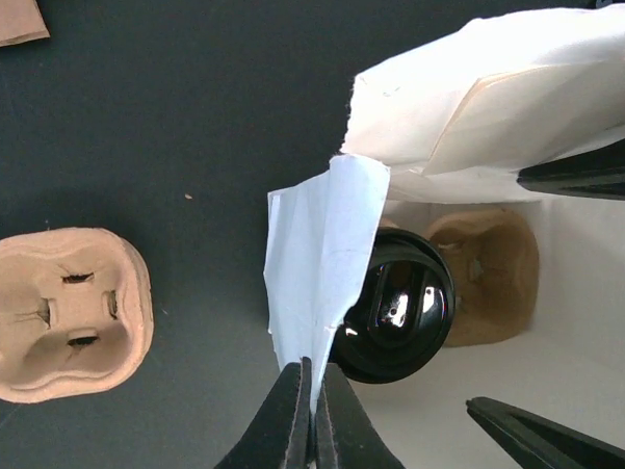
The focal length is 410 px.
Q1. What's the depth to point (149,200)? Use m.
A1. Looking through the camera, point (149,200) is about 0.32 m away.

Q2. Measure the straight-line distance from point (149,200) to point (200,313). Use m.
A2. The distance of point (149,200) from point (200,313) is about 0.10 m.

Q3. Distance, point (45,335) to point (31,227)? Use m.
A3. A straight line from point (45,335) to point (31,227) would be 0.08 m long.

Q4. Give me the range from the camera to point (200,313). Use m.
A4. The estimated depth of point (200,313) from the camera is 0.32 m.

